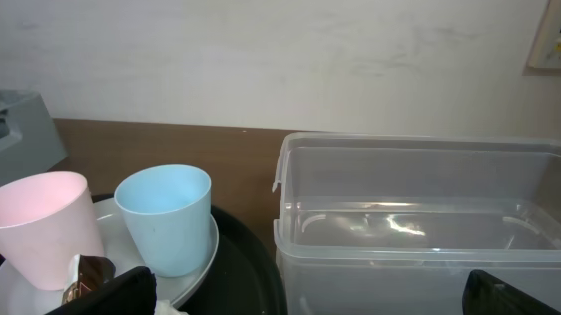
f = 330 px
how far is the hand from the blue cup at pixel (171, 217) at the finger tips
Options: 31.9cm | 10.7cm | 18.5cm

18.5cm

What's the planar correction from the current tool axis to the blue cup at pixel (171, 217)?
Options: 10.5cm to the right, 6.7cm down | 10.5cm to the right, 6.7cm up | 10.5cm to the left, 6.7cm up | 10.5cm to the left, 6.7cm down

10.5cm to the left, 6.7cm down

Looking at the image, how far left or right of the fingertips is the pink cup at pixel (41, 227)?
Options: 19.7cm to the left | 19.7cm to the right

19.7cm to the left

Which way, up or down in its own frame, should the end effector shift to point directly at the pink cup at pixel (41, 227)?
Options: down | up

down

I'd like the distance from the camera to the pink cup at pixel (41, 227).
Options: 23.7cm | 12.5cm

23.7cm

